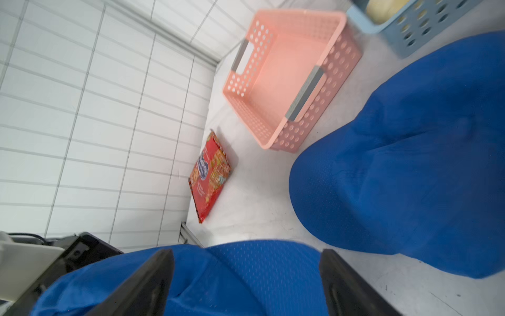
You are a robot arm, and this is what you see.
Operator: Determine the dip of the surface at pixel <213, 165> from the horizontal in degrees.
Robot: 8 degrees
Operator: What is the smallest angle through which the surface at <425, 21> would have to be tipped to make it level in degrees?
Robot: 86 degrees
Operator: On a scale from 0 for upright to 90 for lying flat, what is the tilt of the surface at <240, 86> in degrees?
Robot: 6 degrees
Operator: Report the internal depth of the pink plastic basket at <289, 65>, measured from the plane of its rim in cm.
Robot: 8.3 centimeters
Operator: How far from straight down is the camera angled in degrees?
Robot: 53 degrees
